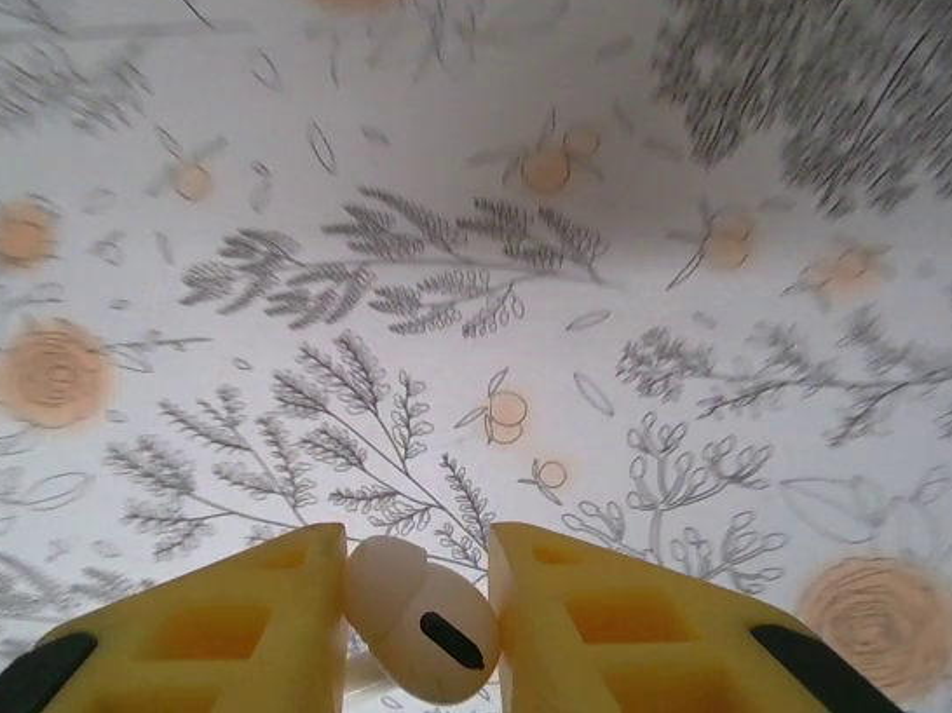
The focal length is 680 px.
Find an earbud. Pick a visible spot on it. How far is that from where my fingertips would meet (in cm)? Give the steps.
Where the fingertips would meet: at (419, 555), depth ≈ 9.3 cm
Earbud: at (424, 619), depth ≈ 8.3 cm
Ahead = object depth − fingertip depth = 8.3 − 9.3 = -1.0 cm
Right of the fingertips ≈ 0.0 cm
Down from the fingertips ≈ 0.4 cm
Straight-line distance = √(ahead² + right² + down²) = √((-1.0)² + 0.0² + 0.4²) = 1.1 cm
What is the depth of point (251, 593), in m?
0.071
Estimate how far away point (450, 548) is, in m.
0.176
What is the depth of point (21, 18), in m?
0.175
